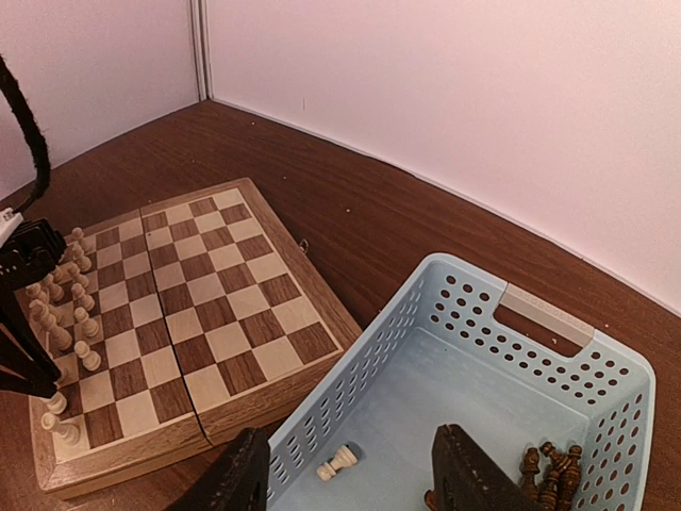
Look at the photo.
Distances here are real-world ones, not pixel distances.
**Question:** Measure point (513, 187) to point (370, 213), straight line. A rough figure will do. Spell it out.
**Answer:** twenty-one centimetres

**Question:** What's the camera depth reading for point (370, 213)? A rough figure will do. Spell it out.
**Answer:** forty-four centimetres

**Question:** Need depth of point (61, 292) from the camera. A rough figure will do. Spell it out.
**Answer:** twenty-seven centimetres

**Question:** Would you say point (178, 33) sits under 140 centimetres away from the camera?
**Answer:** yes

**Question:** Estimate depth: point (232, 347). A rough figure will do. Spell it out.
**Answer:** twenty-six centimetres

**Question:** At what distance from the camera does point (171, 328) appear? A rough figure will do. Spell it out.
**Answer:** twenty-seven centimetres

